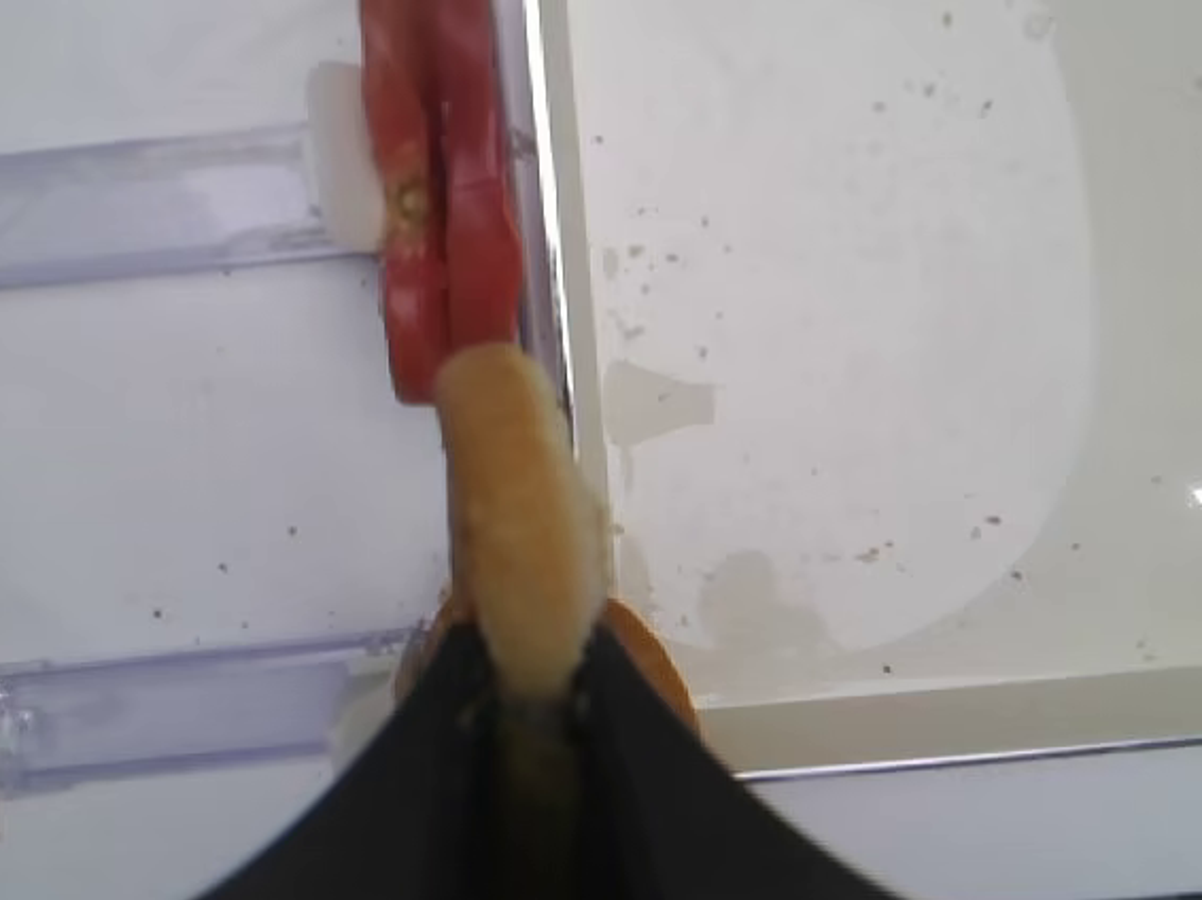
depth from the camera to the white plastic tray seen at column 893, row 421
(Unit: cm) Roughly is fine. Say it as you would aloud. twenty-eight centimetres
